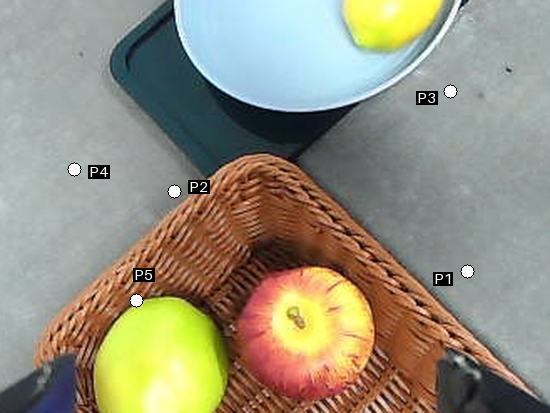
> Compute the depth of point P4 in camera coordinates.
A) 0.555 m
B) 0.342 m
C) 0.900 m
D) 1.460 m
A) 0.555 m
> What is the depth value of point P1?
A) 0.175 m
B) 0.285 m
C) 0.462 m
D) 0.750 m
C) 0.462 m
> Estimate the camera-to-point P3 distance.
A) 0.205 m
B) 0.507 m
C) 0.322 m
B) 0.507 m
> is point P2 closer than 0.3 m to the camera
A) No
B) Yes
A) No
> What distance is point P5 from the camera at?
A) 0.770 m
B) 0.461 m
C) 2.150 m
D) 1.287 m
B) 0.461 m
